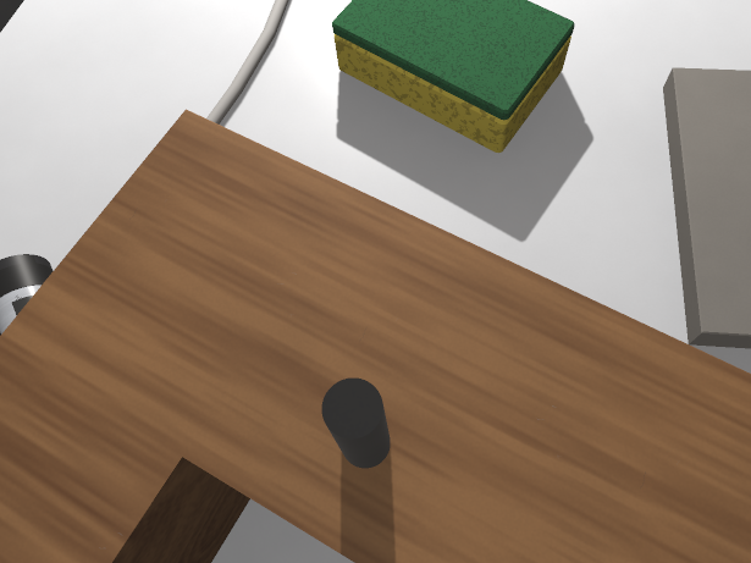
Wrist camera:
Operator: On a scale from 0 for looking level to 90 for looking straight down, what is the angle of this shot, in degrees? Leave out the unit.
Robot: 66
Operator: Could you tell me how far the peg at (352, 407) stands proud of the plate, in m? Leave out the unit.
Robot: 0.04
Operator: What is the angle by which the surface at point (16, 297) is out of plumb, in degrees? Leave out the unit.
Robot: 82
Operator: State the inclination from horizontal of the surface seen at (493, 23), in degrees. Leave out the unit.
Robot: 0
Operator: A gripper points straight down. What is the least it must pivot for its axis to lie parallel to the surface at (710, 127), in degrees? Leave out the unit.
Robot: 90
